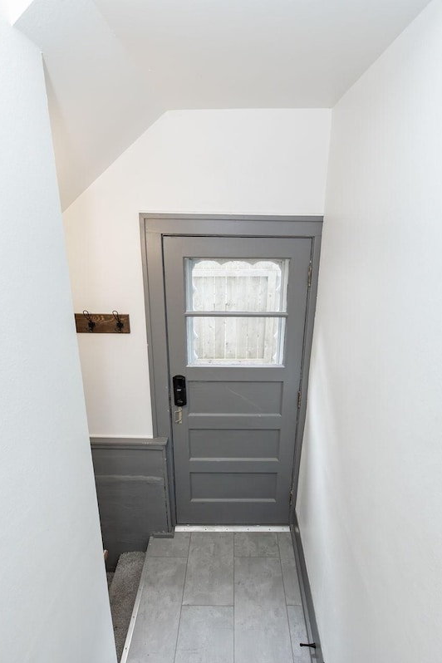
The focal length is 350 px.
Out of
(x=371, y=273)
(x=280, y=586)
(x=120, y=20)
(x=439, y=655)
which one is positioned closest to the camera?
(x=439, y=655)

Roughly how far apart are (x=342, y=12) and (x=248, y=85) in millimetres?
545

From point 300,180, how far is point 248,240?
0.39 metres

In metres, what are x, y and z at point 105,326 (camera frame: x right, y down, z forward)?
(-0.64, -0.03, 1.94)

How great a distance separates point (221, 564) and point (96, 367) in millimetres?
1451

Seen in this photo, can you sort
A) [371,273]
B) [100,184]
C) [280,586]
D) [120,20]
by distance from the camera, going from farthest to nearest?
[280,586] → [100,184] → [371,273] → [120,20]

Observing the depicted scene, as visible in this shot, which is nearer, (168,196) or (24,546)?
(24,546)

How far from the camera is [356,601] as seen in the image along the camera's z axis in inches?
46.7

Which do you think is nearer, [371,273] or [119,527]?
[371,273]

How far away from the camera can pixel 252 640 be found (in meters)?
1.79

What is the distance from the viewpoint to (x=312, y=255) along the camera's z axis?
6.04ft

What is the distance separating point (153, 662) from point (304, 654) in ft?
2.47

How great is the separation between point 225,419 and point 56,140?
1641mm

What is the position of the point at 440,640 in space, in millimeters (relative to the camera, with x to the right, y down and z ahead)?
(456, 642, 711)

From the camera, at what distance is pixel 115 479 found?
218 centimetres

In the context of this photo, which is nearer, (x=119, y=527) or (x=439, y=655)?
(x=439, y=655)

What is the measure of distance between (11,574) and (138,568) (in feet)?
6.09

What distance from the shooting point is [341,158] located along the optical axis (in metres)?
1.47

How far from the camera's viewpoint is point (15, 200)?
72 cm

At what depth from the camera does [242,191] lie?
175cm

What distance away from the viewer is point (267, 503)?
7.74 ft

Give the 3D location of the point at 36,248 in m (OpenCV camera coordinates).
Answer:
(-0.41, -0.19, 0.79)

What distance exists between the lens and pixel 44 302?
0.83 meters
